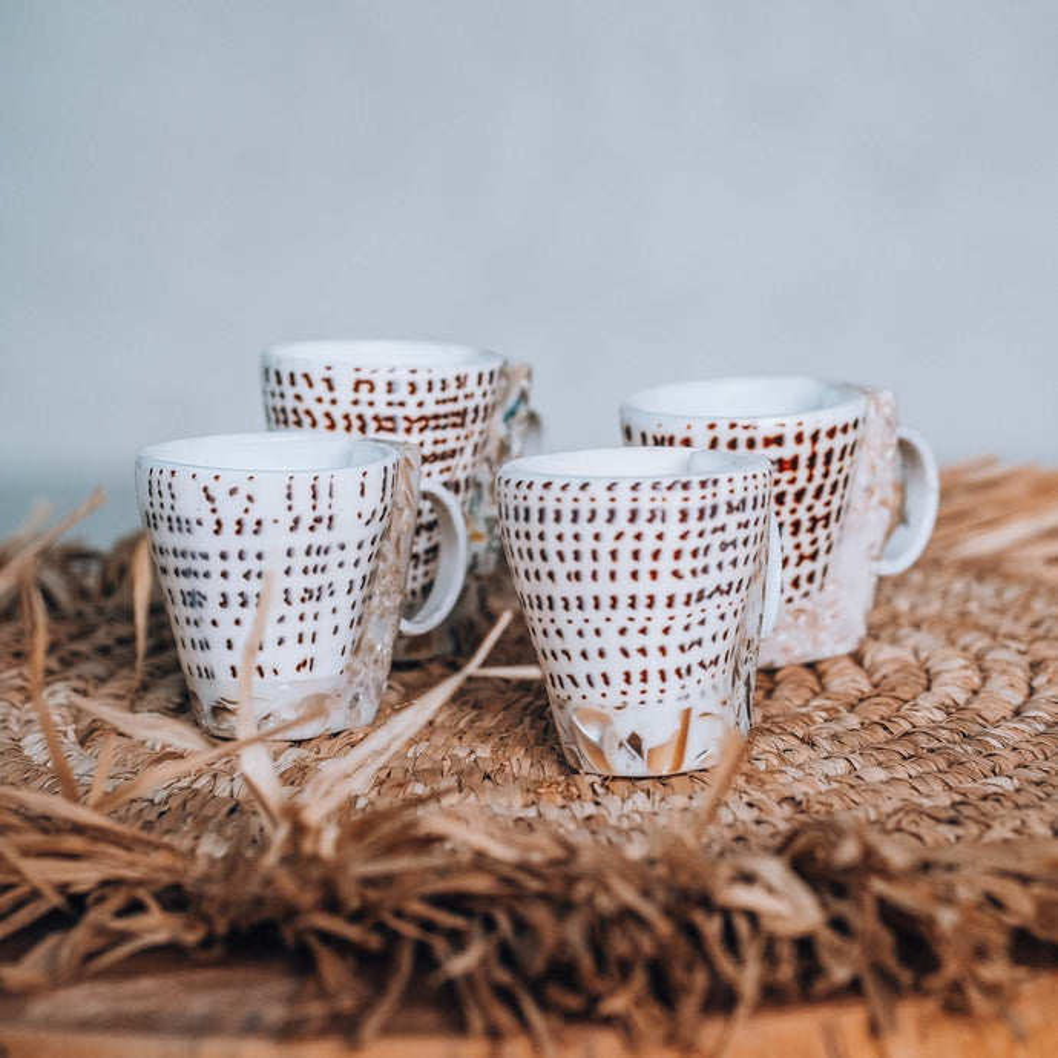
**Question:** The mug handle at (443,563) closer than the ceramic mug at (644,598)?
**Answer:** no

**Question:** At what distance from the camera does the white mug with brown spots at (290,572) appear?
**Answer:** The depth is 66.6 cm.

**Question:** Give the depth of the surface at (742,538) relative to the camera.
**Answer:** Estimated at 64.1 cm.

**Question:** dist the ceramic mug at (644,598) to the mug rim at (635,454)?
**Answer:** Straight line: 6.5 cm.

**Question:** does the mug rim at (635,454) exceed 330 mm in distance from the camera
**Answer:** yes

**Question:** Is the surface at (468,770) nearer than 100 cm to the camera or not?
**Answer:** yes

